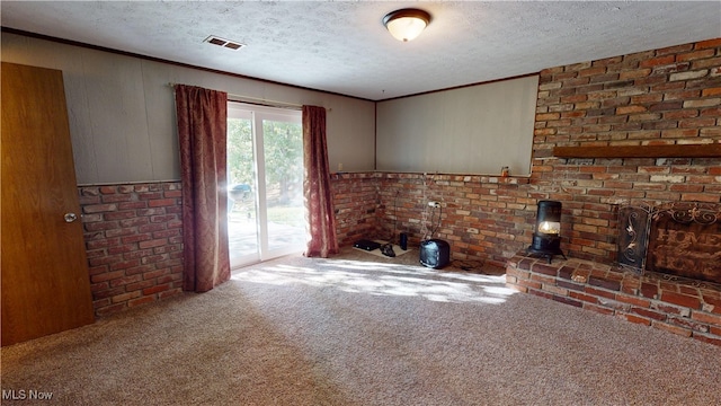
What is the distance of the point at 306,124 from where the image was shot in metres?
3.85

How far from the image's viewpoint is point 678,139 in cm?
252

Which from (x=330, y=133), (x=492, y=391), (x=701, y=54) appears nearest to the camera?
(x=492, y=391)

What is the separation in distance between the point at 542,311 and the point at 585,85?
2.18 m

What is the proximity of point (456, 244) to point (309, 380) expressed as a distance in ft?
9.10

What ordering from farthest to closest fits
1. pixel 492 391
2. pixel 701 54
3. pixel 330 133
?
pixel 330 133 > pixel 701 54 > pixel 492 391

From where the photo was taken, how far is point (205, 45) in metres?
2.41

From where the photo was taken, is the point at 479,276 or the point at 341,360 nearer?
the point at 341,360

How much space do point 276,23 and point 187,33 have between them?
700 mm

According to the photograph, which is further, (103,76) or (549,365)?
(103,76)

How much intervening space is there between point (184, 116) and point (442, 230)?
10.8ft

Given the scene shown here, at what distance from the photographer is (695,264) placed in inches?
96.3

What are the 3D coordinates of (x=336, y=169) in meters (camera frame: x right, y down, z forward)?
(-0.35, -0.48, 4.36)

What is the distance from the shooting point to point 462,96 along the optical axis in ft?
12.5

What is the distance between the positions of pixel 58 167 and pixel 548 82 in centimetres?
438

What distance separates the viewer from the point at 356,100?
4.52 m

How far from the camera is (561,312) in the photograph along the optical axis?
2.58 meters

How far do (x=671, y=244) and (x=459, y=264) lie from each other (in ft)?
6.25

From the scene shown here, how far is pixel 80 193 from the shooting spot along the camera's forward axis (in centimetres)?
242

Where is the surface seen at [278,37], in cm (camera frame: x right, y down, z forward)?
(-62, -125, 227)

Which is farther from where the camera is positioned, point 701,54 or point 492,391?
point 701,54

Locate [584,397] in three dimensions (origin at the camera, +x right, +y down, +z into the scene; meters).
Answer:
(1.24, 1.07, 1.66)

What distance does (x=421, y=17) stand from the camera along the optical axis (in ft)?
6.13
